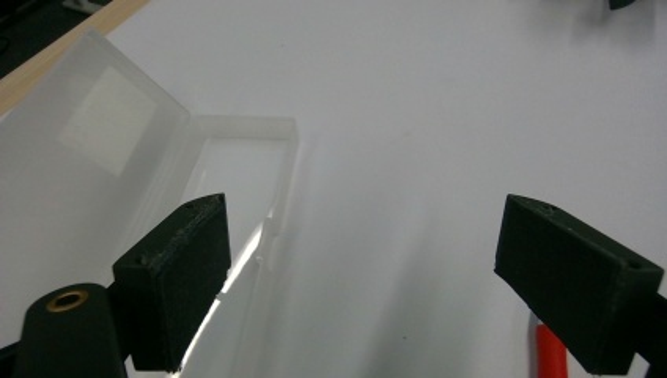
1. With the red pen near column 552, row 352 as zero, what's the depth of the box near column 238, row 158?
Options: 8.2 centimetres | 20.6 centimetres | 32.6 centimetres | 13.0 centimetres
8.2 centimetres
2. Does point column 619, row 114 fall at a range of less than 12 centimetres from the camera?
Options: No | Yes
No
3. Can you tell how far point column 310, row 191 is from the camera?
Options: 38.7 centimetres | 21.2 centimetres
21.2 centimetres
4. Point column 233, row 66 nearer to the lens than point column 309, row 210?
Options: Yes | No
No
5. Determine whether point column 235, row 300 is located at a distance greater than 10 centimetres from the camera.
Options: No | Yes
Yes
